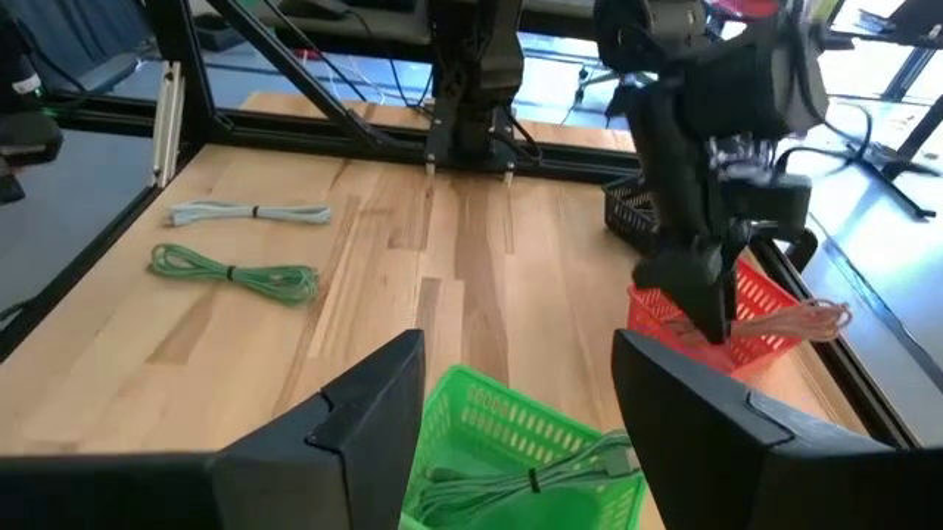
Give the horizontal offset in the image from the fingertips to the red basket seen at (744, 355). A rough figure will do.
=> Right by 23 centimeters.
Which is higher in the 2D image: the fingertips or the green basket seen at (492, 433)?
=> The fingertips.
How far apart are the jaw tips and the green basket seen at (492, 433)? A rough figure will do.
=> Roughly 27 centimeters.
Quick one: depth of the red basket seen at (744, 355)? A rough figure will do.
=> Roughly 42 centimeters.
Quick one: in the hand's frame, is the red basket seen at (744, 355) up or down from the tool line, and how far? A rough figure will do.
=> Down by 17 centimeters.
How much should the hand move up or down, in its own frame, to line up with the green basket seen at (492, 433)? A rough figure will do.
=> Down by 19 centimeters.
